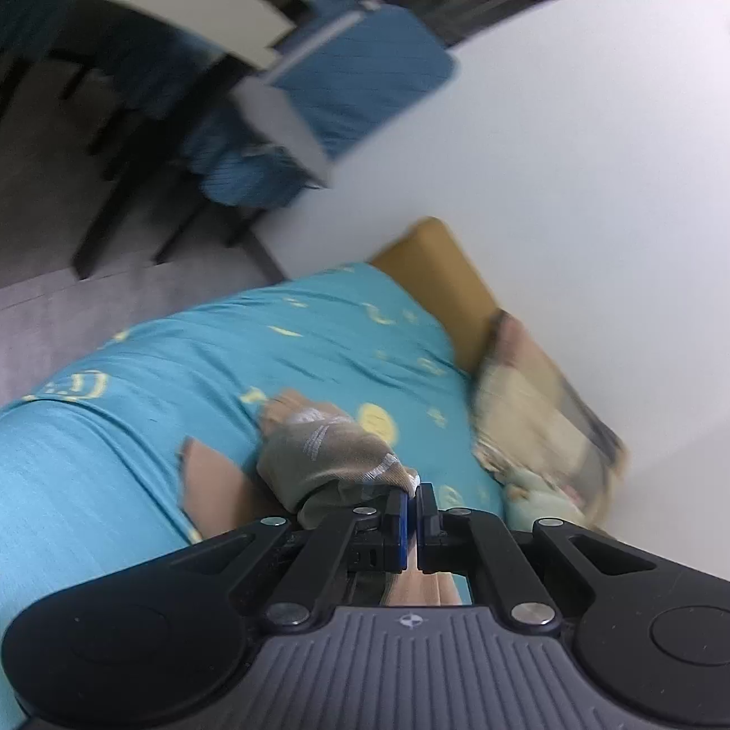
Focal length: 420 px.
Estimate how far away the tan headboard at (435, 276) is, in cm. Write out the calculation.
Real span ≈ 36.5 cm
Edge pixels: (401, 237), (490, 340)
Apparent span = √((490 - 401)² + (340 - 237)²) = 136 px
Depth = focal length × real span / apparent span = 420 × 36.5 / 136 = 112.7 cm
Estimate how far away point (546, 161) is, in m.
1.043
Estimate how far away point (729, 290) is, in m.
1.062
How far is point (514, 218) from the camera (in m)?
1.117
